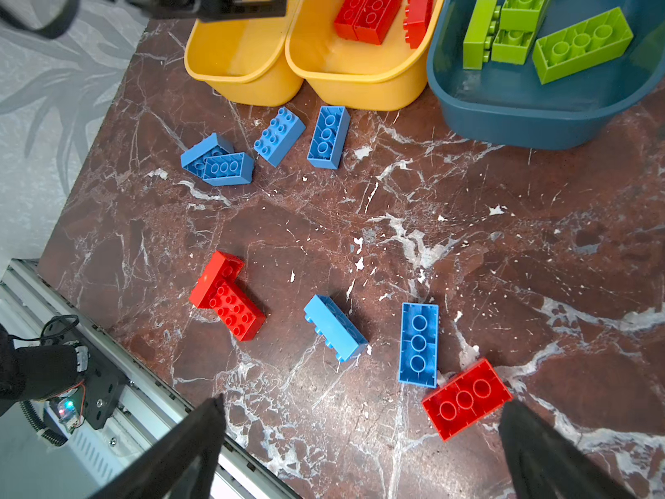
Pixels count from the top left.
Operator: Suppose the picture is spun 180°: on which side of the blue lego seen at <345, 338> does the red lego seen at <475, 394> land, left or right?
Robot: left
Operator: Suppose this photo were printed on window glass so it reads correctly from indoors. Seen from outdoors, is the red lego seen at <475, 394> to the left or right of the blue lego seen at <345, 338>?
Robot: left
